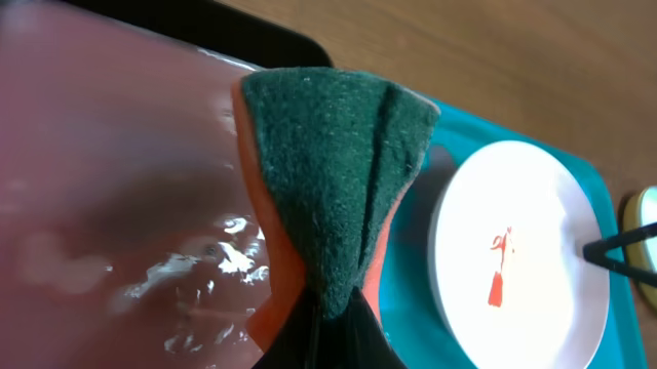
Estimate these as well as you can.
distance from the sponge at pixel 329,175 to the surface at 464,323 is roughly 22.0 centimeters
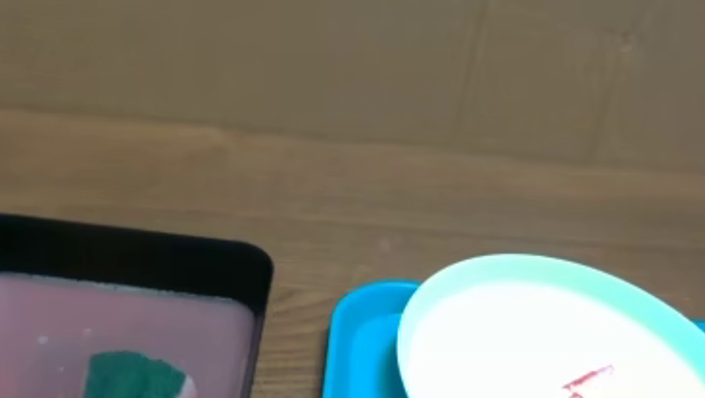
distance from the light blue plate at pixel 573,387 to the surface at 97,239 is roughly 27.9 centimeters
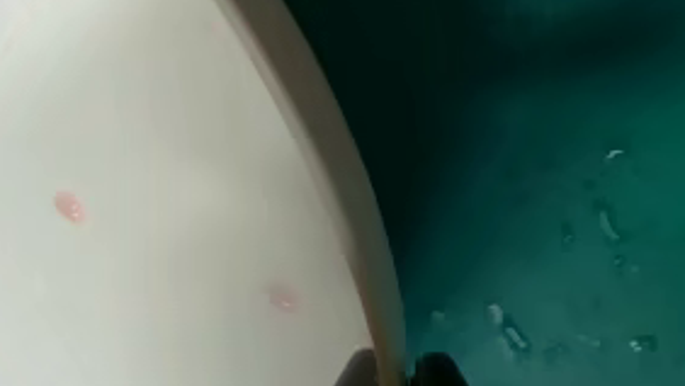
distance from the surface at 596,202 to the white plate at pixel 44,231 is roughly 8.6 centimeters
